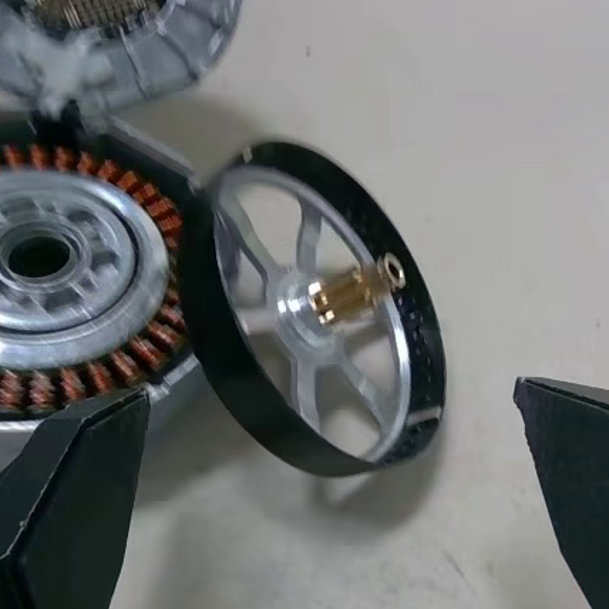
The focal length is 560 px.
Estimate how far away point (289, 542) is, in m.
0.14
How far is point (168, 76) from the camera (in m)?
0.16
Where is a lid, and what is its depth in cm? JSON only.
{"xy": [310, 313], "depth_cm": 14.1}
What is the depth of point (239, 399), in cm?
11.4
